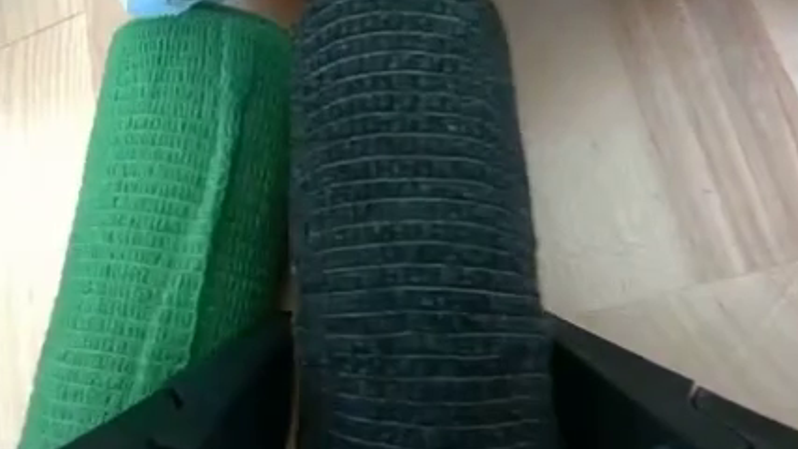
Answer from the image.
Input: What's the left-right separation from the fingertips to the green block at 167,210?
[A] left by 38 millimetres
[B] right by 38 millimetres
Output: [A] left by 38 millimetres
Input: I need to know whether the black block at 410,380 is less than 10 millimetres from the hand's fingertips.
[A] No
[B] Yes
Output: [A] No
